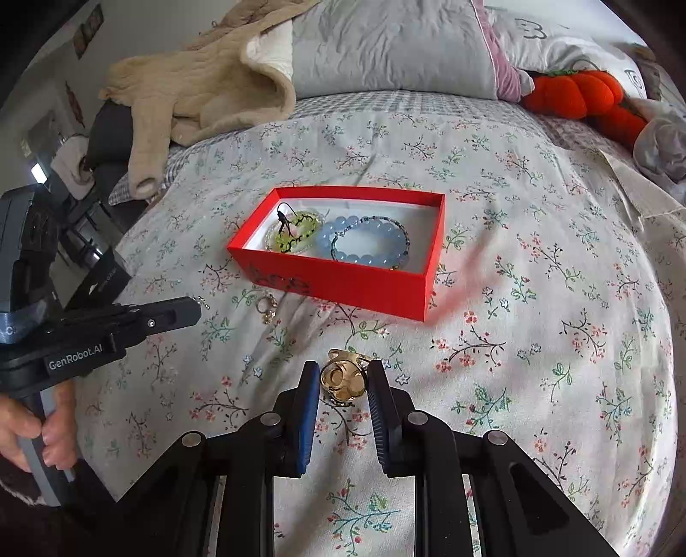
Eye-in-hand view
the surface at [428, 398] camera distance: 167 mm
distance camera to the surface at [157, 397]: 204 mm
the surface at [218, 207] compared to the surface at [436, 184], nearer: the surface at [436, 184]
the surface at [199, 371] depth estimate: 218 mm
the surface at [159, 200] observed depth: 563 mm
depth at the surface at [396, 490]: 129 mm
